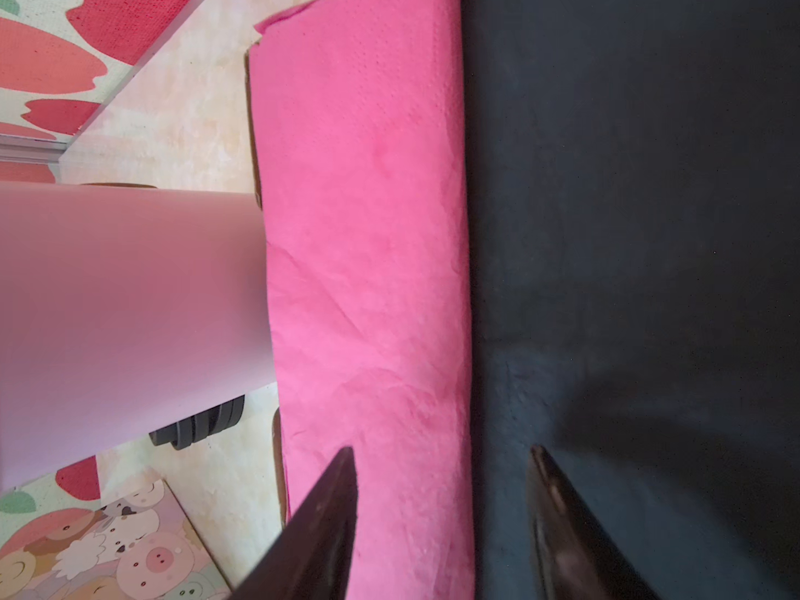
To get to the black napkin seen at 704,227 in this view, which way must the magenta-pink napkin seen at 363,227 slide, left or right?
Answer:
right
For the magenta-pink napkin seen at 363,227 to reach the black napkin seen at 704,227, which depth direction relative to the camera is needed: farther or closer?
Answer:
closer
